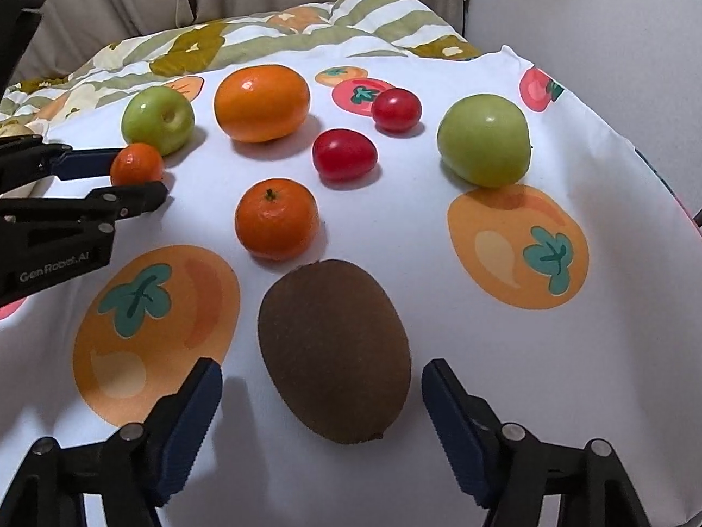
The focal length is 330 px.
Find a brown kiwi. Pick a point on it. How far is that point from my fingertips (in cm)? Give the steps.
Where the fingertips would meet: pixel (320, 370), depth ≈ 12.9 cm
Brown kiwi: pixel (334, 349), depth ≈ 9.7 cm
Ahead = object depth − fingertip depth = 9.7 − 12.9 = -3.2 cm
Right of the fingertips ≈ 0.4 cm
Down from the fingertips ≈ -1.5 cm
Total distance = √(ahead² + right² + down²) = √((-3.2)² + 0.4² + (-1.5)²) = 3.6 cm
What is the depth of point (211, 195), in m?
0.185
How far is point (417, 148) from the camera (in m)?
0.194
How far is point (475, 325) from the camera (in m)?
0.132
